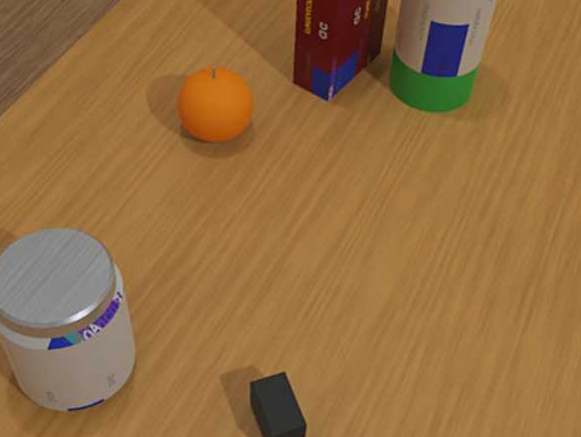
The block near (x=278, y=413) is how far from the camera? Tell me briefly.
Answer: 529 millimetres, roughly.
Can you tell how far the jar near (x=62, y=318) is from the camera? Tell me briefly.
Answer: Depth: 485 millimetres.
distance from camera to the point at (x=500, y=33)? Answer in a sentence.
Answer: It's about 825 millimetres away.
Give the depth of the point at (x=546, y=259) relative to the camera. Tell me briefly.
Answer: 650 millimetres, roughly.
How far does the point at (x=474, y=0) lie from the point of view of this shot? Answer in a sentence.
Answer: It's roughly 662 millimetres from the lens.
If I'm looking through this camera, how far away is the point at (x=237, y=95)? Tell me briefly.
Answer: Somewhere near 681 millimetres.
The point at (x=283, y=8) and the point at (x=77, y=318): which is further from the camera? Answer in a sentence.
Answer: The point at (x=283, y=8) is the farther one.
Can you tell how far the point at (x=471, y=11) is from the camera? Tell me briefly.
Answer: 670 millimetres, roughly.
